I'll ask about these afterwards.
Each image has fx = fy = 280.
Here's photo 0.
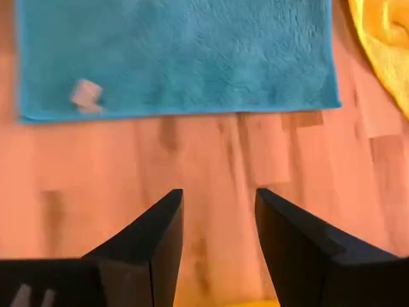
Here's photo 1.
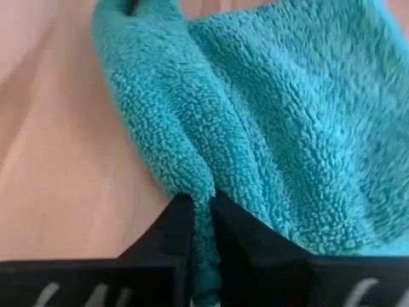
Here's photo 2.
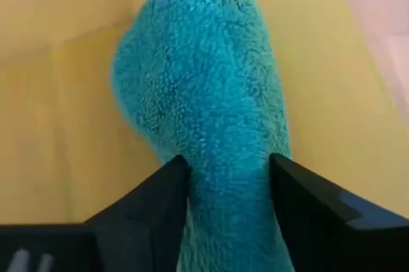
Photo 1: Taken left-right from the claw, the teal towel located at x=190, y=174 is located 4 millimeters left.
